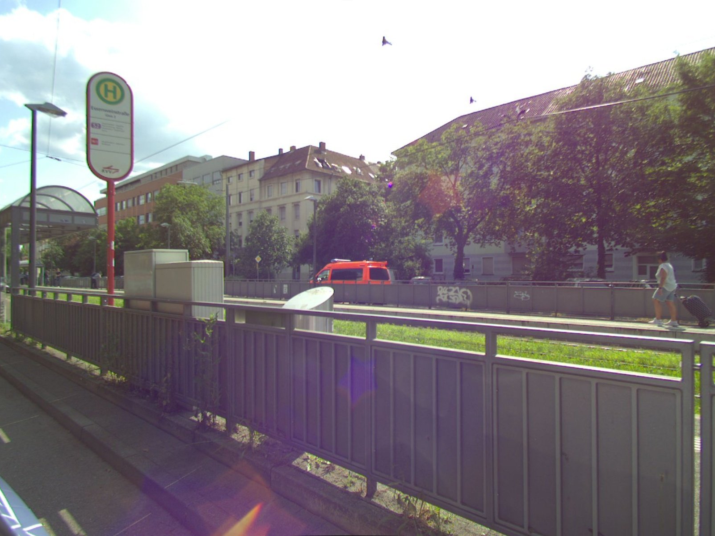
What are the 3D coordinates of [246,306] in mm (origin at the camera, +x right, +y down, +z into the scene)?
(-787, 262, 3138)

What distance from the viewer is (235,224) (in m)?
70.0

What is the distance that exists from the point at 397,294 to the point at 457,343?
7.49 meters

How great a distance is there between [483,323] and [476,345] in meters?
2.35

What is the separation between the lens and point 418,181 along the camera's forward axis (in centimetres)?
2813

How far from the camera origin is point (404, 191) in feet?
92.5

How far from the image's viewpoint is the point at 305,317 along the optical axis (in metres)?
16.2

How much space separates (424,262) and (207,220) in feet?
102

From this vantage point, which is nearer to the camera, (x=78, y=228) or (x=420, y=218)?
(x=78, y=228)

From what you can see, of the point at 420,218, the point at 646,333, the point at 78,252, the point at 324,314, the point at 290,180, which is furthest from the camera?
the point at 78,252

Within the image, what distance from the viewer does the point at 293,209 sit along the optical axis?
61.1 metres

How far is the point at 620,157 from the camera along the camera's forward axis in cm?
2042

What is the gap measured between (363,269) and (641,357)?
13607 millimetres

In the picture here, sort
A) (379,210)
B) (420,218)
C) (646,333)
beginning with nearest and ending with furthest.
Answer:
(646,333)
(420,218)
(379,210)

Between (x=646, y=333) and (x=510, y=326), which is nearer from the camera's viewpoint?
(x=646, y=333)

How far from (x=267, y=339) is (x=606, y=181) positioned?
1803cm

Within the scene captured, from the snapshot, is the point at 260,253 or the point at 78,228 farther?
the point at 260,253

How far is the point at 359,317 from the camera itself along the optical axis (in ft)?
48.0

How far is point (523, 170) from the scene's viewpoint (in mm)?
24281

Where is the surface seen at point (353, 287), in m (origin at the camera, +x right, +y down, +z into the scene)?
(-0.17, 0.79, 18.28)

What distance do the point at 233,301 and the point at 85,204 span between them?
895 centimetres

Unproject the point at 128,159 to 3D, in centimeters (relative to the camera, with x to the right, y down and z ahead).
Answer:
(-303, -139, 583)

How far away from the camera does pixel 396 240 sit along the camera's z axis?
34982 mm
